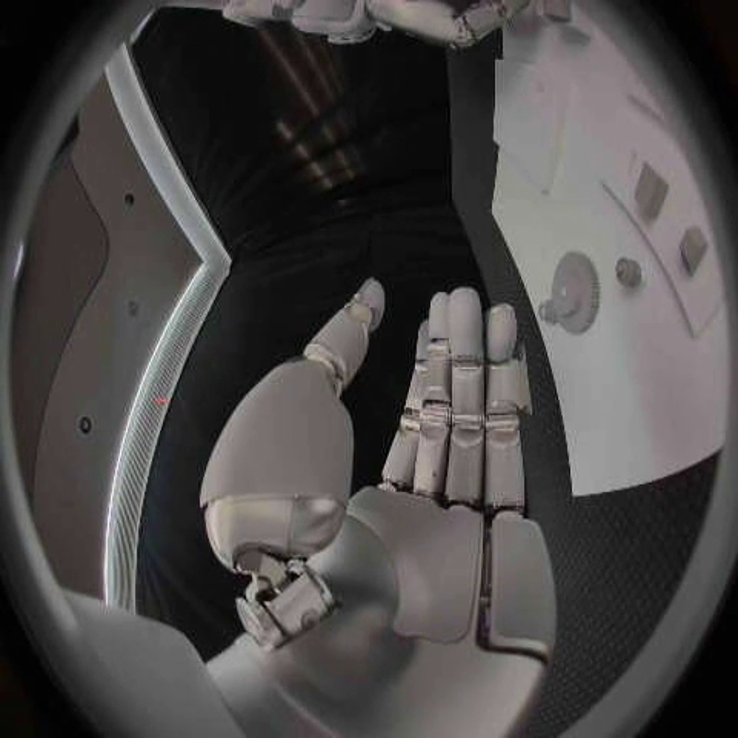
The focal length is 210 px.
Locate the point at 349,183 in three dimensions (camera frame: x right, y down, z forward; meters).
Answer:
(-0.120, -0.829, 0.999)

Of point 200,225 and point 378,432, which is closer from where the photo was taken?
point 378,432

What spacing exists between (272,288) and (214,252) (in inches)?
29.79

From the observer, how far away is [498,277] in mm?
323

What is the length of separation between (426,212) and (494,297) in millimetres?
860

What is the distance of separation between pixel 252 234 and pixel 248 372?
3.198 ft

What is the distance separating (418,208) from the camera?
3.375 ft

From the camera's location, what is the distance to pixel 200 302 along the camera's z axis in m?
1.199

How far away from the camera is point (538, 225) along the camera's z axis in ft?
0.559

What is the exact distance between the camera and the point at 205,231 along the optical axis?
1.165 m

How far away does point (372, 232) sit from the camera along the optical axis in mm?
1038

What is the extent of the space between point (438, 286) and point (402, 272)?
0.176 m

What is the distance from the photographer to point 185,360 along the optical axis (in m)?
1.103

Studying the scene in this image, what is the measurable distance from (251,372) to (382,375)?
2.047 ft

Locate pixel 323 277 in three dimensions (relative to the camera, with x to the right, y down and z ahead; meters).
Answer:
(-0.238, -0.365, 0.997)

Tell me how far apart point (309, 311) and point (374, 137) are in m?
0.760

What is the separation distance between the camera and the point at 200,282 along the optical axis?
119.3 centimetres

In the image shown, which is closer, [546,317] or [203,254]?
[546,317]

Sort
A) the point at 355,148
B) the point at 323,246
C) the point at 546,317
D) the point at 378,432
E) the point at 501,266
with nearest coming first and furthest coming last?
the point at 546,317 → the point at 501,266 → the point at 378,432 → the point at 355,148 → the point at 323,246

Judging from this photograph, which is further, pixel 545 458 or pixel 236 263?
pixel 236 263

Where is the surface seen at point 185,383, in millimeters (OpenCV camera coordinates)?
(-1203, 79, 1036)

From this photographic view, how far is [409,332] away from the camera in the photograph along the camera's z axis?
0.769 metres

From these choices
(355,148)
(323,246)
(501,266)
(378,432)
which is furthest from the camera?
(323,246)
